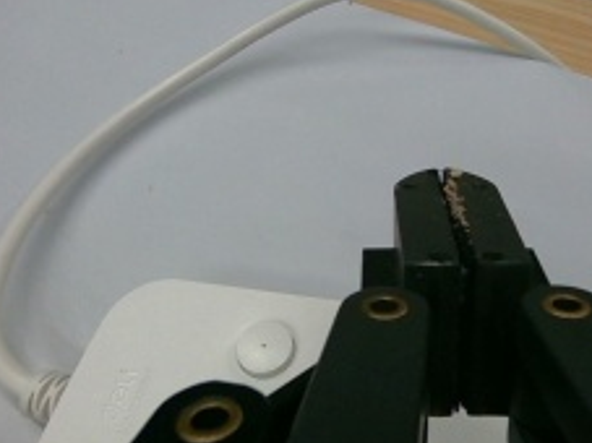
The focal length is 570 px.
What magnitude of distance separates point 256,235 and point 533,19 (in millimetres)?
210

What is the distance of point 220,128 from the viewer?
251 mm

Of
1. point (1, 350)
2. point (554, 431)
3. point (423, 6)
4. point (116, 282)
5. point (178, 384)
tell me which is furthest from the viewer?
point (423, 6)

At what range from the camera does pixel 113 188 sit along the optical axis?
9.37 inches

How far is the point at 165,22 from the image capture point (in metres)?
0.311

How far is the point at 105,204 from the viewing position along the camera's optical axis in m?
0.233

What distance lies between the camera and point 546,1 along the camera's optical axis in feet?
1.023

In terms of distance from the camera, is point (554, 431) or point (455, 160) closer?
point (554, 431)

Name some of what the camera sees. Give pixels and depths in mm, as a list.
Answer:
- round button (267, 347): 146 mm

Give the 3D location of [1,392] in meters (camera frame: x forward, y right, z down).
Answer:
(0.191, -0.088, 0.052)

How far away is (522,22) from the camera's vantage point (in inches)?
11.89

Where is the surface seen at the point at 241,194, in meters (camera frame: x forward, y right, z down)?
(0.226, -0.020, -0.011)

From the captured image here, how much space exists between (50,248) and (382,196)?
0.402 ft

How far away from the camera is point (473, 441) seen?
0.124m

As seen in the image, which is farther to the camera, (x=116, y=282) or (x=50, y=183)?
(x=50, y=183)

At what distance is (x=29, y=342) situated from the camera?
20.1cm

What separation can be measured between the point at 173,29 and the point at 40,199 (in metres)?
0.124
